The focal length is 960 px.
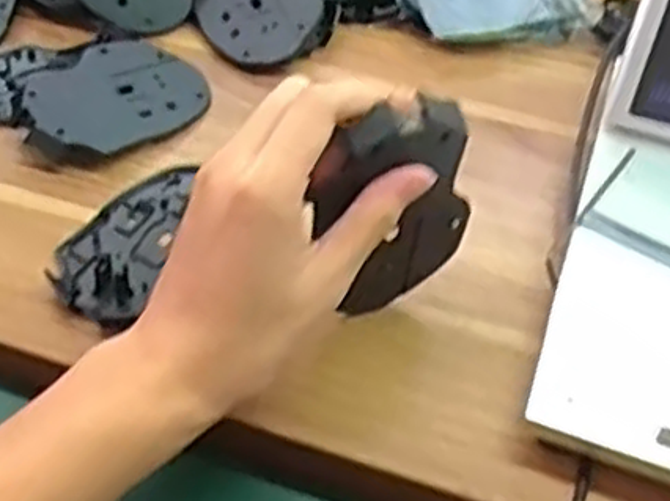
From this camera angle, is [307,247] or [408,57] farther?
[408,57]

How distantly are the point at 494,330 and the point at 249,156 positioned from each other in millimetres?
163

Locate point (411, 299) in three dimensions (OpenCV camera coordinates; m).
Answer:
(0.036, 0.023, 0.461)

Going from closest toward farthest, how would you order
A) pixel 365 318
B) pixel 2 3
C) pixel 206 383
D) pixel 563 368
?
pixel 206 383, pixel 563 368, pixel 365 318, pixel 2 3

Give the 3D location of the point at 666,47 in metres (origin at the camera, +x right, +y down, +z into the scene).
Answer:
(0.168, -0.103, 0.496)

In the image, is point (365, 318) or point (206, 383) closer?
point (206, 383)

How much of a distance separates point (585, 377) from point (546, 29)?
0.963ft

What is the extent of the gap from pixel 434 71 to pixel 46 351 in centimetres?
31.5

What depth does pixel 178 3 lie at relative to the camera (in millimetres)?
620

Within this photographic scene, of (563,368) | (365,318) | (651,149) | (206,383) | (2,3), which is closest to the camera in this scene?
(206,383)

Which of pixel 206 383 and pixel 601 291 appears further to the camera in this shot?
pixel 601 291

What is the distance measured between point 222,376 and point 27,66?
1.009 feet

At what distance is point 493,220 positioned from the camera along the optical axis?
497mm

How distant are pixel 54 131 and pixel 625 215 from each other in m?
0.298

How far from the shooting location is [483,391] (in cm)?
43.6

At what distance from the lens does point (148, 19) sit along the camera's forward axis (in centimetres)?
61.0

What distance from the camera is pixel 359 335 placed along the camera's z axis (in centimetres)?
44.9

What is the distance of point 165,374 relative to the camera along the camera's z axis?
13.94 inches

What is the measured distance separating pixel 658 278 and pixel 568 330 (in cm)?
6.2

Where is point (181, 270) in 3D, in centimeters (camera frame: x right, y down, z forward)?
(-5.9, 0.8, 36.4)

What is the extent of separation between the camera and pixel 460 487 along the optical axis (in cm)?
40.4

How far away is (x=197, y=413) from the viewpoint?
36.1 centimetres

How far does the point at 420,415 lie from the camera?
0.425 meters
